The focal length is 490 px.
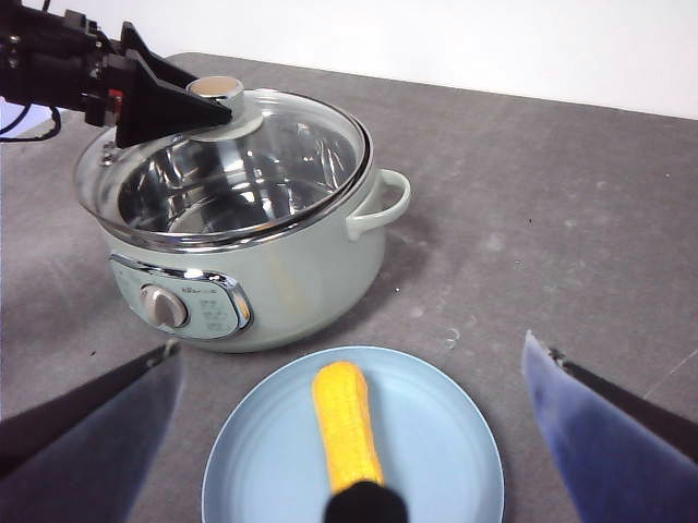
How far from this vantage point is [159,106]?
360 millimetres

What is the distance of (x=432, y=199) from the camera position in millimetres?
578

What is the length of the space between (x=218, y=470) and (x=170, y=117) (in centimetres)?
26.1

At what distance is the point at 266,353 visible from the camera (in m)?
0.44

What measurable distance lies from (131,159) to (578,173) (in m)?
0.49

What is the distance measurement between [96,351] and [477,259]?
0.38 meters

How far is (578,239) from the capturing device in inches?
19.96

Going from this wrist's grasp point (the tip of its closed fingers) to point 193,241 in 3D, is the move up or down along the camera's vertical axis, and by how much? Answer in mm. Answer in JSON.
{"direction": "up", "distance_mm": 39}

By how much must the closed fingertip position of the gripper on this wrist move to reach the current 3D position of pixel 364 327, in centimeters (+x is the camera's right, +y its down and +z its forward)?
(0.7, 3.6, 31.6)

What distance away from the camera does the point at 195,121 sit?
382mm

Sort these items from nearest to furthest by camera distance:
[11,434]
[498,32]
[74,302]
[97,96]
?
[11,434], [97,96], [74,302], [498,32]

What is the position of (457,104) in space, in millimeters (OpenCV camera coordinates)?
(150, -235, 741)

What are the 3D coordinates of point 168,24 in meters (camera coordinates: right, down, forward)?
(-0.381, -0.475, 0.994)

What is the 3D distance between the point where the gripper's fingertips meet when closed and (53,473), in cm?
7.4

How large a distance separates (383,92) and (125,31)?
485 mm

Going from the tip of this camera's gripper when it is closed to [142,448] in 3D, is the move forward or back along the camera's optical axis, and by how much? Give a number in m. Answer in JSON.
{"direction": "back", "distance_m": 0.029}

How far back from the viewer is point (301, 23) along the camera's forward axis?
2.783ft

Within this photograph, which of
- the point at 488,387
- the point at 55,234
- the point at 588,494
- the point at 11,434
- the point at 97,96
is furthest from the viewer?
the point at 55,234

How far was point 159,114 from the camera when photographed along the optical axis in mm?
366

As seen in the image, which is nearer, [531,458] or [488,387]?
[531,458]

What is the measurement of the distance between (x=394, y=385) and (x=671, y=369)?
0.22 metres

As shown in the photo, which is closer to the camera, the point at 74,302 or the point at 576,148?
the point at 74,302

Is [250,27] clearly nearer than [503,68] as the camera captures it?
No

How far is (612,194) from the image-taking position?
55.3 centimetres

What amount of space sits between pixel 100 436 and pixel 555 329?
0.40 metres

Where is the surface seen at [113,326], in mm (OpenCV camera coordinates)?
(-236, 64, 478)

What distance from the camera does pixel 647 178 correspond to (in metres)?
0.57
